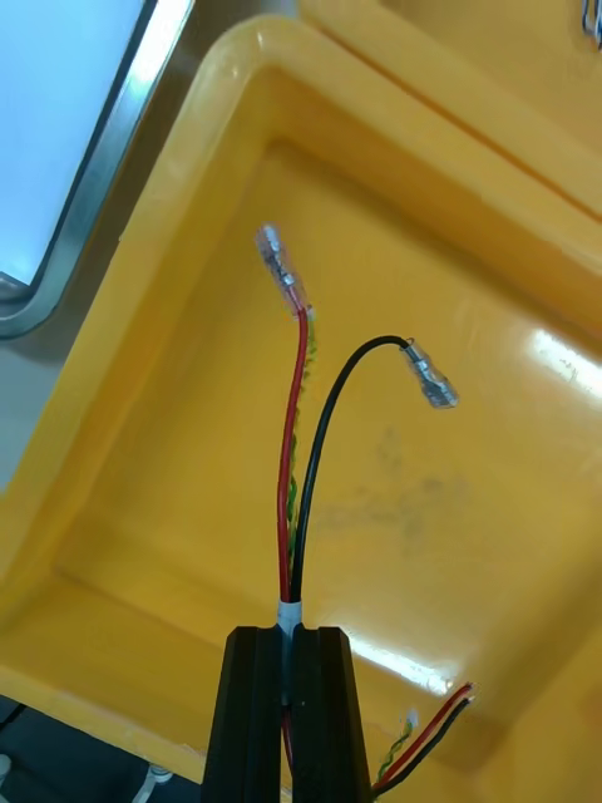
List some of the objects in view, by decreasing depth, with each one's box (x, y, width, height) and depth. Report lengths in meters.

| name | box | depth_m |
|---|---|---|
| yellow plastic bin | [0, 18, 602, 785] | 0.279 |
| yellow plastic bin | [300, 0, 302, 221] | 0.220 |
| metal tray | [0, 0, 198, 341] | 0.206 |

